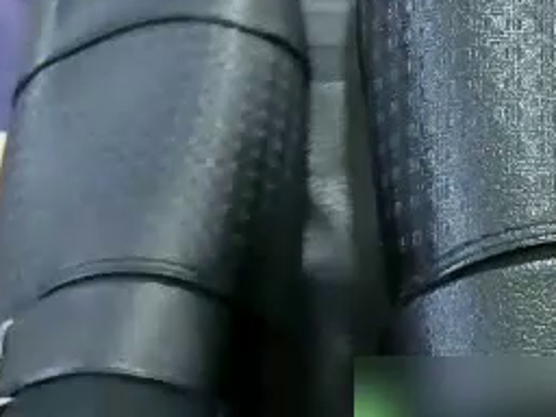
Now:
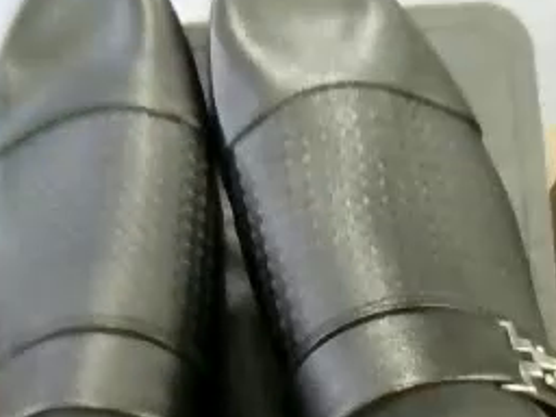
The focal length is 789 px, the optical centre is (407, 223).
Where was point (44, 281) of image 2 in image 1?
[90, 211]
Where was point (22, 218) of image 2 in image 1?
[72, 135]
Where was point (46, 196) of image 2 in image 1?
[104, 112]
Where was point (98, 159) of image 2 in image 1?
[172, 74]
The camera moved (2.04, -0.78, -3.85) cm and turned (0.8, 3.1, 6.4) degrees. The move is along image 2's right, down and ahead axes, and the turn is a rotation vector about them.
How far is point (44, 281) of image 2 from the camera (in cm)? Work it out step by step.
Same point in image 1: (90, 211)
Lens distortion: too large to triangulate
Depth ≈ 20.5 cm
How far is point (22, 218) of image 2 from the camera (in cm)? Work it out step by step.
Same point in image 1: (72, 135)
Lens distortion: too large to triangulate
Depth ≈ 21.9 cm
